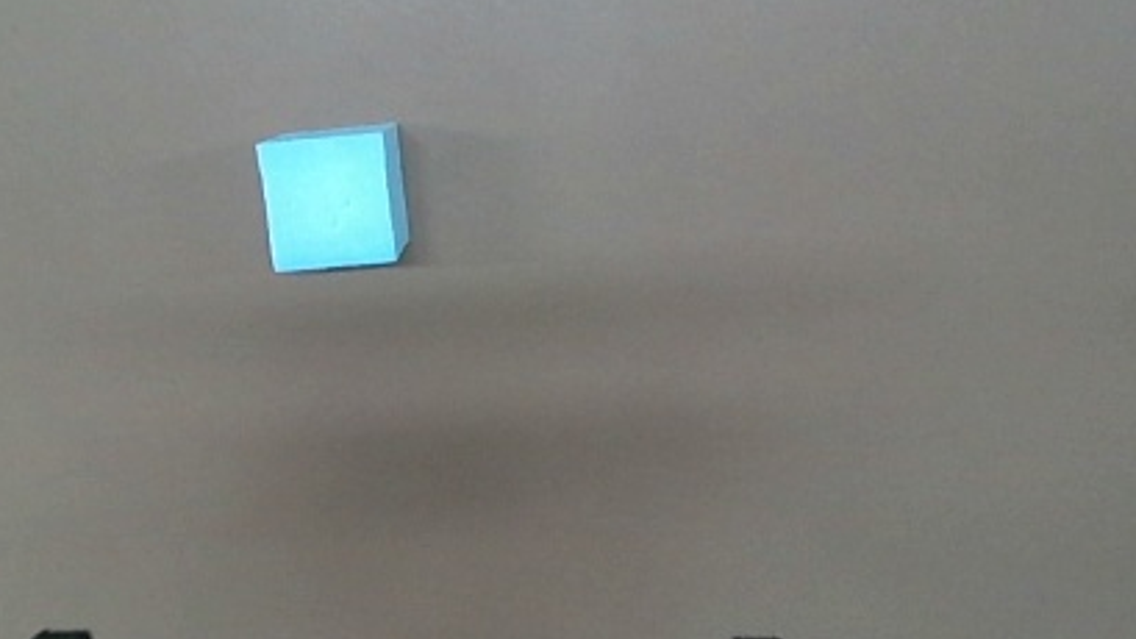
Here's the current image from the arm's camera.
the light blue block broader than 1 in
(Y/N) Y.
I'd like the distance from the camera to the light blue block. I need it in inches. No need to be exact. 20 in.
